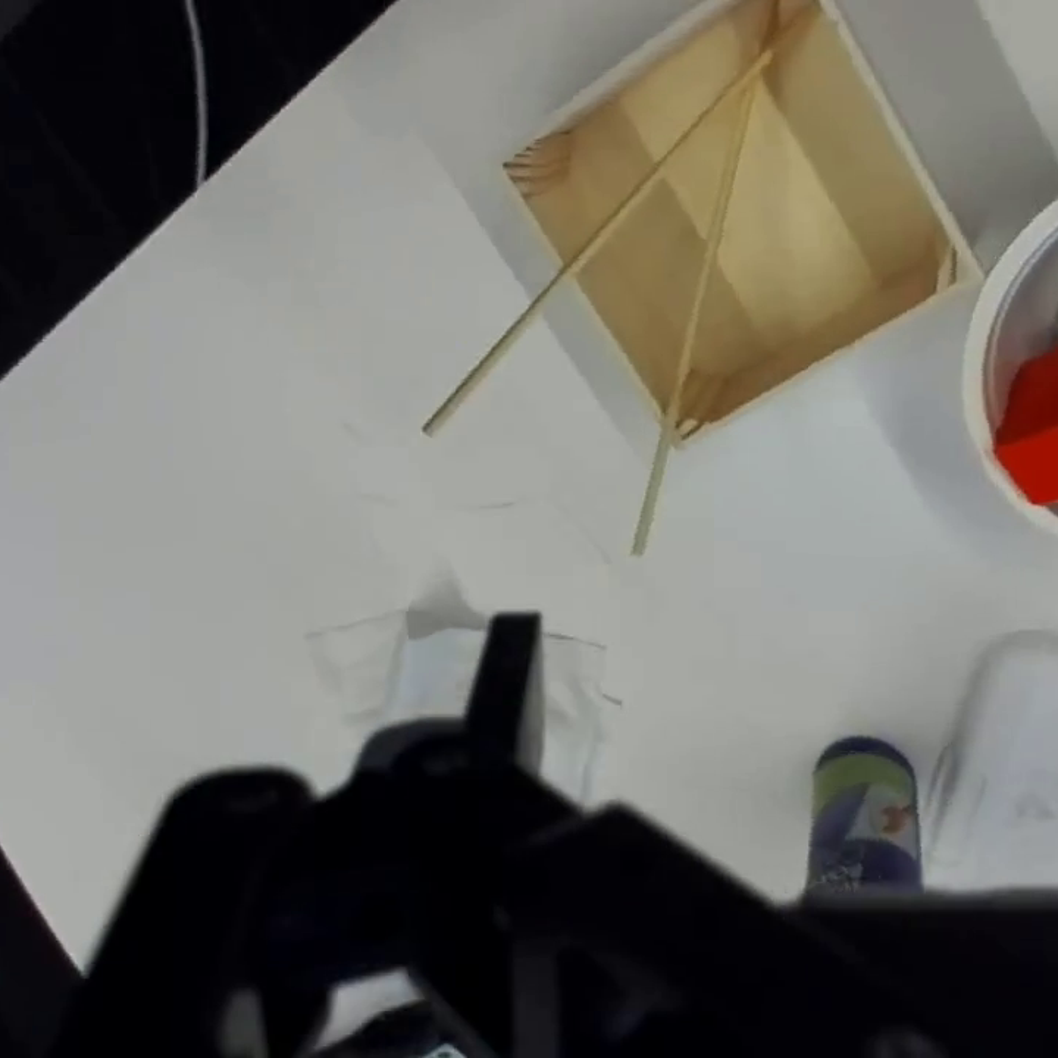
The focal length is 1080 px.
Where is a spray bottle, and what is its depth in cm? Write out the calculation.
Location: (866, 823)
Edges: (812, 815), (919, 813)
Span in the image = √((919 - 812)² + (815 - 813)²) = 107 px
True span ≈ 4.9 cm
Depth = focal length × true span / span in the image = 1080 × 4.9 / 107 = 49.5 cm
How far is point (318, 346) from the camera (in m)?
0.508
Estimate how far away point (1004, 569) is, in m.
0.484
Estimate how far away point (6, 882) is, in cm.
193.2
